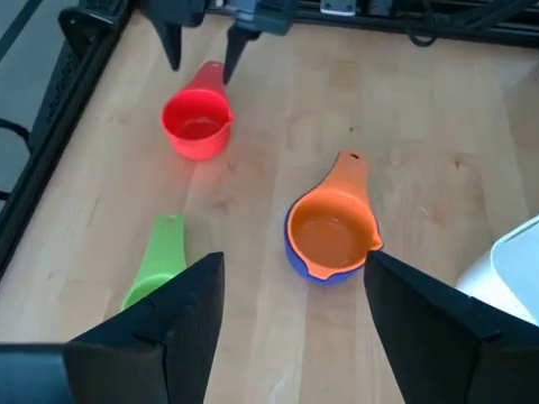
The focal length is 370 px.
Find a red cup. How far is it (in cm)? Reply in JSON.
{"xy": [197, 117], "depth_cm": 42.8}
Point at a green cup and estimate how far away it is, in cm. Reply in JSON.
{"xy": [165, 258], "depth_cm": 33.7}
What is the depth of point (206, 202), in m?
0.40
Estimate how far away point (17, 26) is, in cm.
192.3
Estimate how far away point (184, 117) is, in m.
0.42
